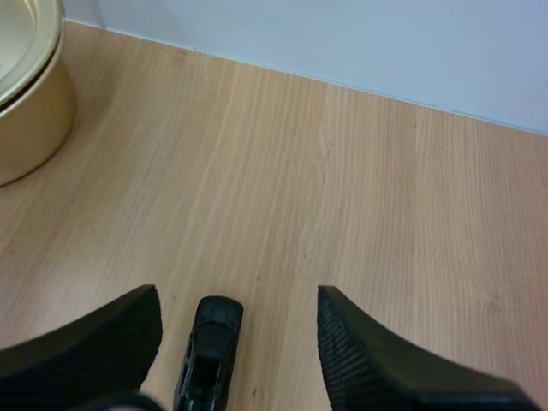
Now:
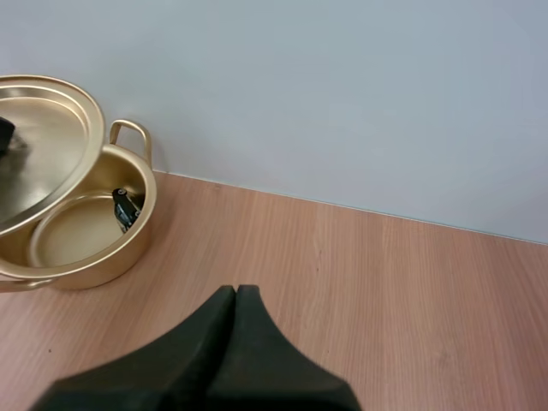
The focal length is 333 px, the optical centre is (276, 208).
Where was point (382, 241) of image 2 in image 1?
[415, 141]
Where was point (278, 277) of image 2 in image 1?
[267, 184]
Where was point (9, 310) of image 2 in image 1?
out of view
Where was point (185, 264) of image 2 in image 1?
[128, 160]
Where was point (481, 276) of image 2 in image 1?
[547, 194]
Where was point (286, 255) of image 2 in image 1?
[279, 154]
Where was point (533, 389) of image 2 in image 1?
out of view
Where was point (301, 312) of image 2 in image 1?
[300, 235]
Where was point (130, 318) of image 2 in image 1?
[40, 237]
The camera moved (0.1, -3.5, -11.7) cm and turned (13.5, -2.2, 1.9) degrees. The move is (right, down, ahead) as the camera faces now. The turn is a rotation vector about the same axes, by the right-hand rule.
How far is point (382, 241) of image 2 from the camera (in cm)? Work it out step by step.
Match in image 1: (415, 141)
Lens distortion: small
Without the rotation = (415, 141) rotated by (-13.5, 2.2, -1.9) degrees = (426, 215)
Disparity in x = 426 - 382 = 44 px
Pixels from centre = 426 - 276 = 150 px
Depth = (focal length * move right - pixels from centre * move ahead) / disparity = (333 * 0.1 - 150 * (-11.7)) / 44 = (33.3 - (-1755)) / 44 = 1788.3 / 44 = 40.6 cm
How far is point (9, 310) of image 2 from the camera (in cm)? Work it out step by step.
Match in image 1: out of view, so can't triangulate
Depth: about 32.0 cm
